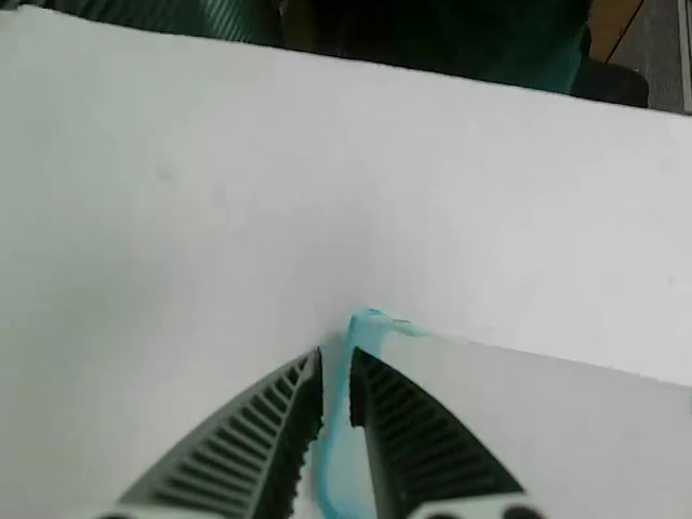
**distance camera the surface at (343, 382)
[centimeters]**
roughly 33 centimeters

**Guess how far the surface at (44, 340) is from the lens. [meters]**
roughly 0.35 meters

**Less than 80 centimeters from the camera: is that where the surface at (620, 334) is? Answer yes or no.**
yes

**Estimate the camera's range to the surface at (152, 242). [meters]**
roughly 0.37 meters

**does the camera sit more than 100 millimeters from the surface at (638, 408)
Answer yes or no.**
yes

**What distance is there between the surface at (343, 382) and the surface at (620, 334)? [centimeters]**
roughly 19 centimeters

